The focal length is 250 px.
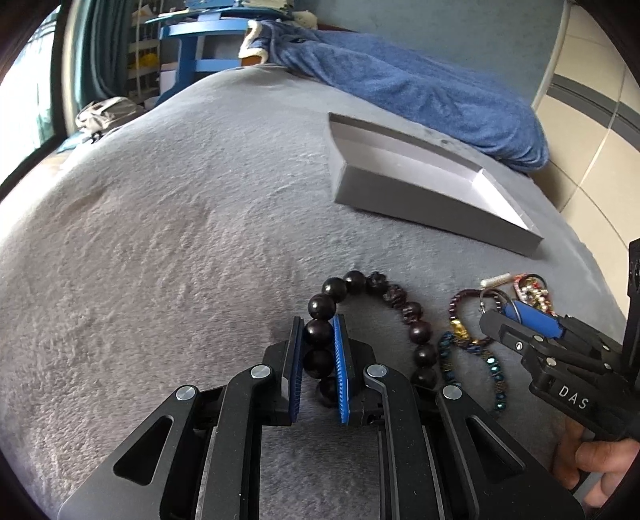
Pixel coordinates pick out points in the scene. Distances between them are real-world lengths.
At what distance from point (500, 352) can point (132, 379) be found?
227 mm

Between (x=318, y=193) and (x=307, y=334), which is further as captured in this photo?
(x=318, y=193)

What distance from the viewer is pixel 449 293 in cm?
16.5

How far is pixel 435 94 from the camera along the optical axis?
710mm

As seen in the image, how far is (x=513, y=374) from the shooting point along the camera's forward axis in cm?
12.5

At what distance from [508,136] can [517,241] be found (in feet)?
2.765

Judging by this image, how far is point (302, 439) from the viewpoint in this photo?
84mm

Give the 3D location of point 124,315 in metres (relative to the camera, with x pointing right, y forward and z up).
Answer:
(-0.101, 0.096, -0.027)

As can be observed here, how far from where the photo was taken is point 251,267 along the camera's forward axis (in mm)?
139

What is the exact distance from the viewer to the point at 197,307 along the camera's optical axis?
0.113m

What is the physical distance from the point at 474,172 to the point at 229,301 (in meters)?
0.435

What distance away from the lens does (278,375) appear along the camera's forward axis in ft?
0.248

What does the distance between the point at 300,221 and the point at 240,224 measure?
1.72 inches

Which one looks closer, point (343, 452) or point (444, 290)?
point (343, 452)

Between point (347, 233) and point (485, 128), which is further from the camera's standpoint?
point (485, 128)

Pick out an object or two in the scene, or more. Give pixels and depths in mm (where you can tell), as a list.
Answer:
- grey bed (180, 240): 138 mm
- black bead bracelet (376, 316)

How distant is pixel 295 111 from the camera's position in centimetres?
38.1

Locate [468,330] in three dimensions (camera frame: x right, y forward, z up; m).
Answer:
(0.104, 0.146, -0.046)
